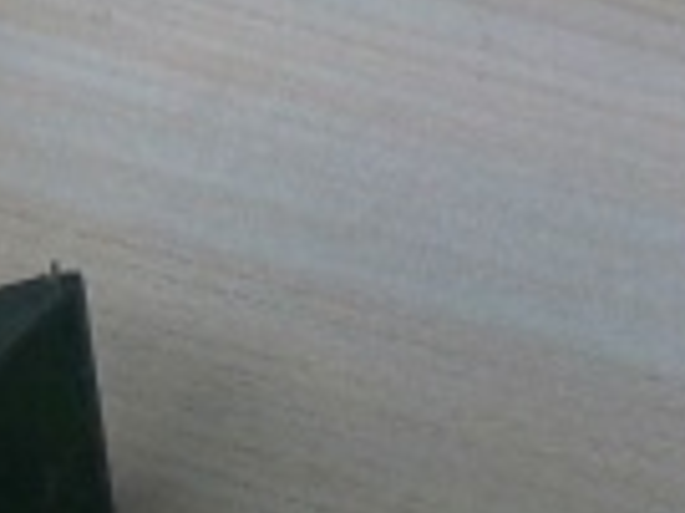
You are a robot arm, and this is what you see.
> Work out how far point (241,398) is from the camera's viewpoint. In m, please. Reply in plain English.
Seen from the camera, point (241,398) lies at a depth of 0.106 metres.
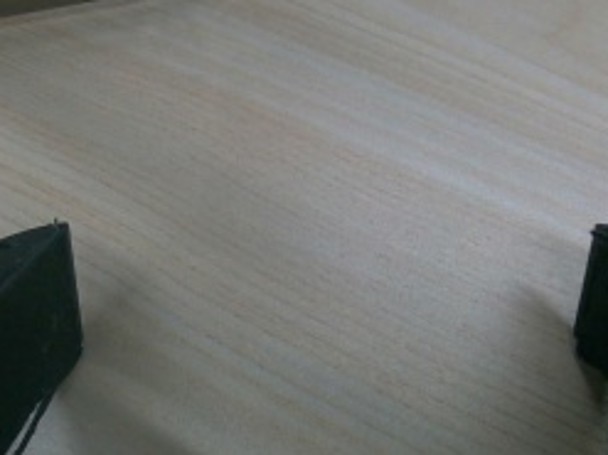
> Work out how far point (459,271) is from the camera's viewpoint. In m, please. Reply in plain English.
Seen from the camera, point (459,271) lies at a depth of 0.105 metres.
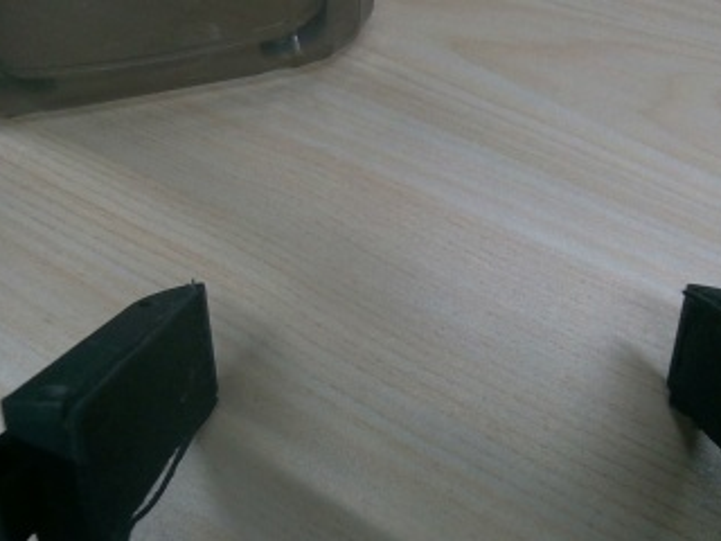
> Work out how far point (255,512) is from the camera's viewpoint. In m, please. Reply in plain English.
Seen from the camera, point (255,512) lies at a depth of 0.088 metres.
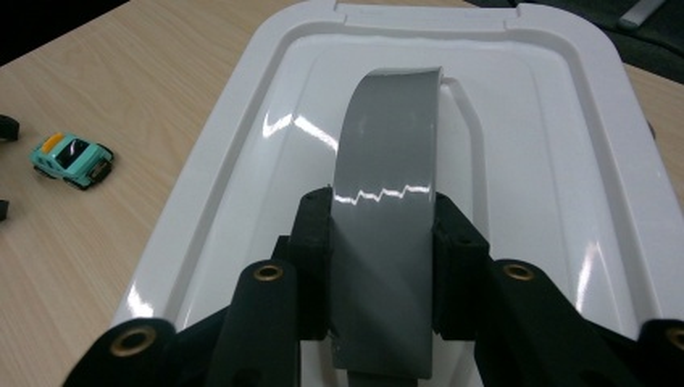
> Work out how far point (120,52) is from the camera's viewpoint. In m, please. Reply in plain English.
Seen from the camera, point (120,52) lies at a depth of 0.399 metres.
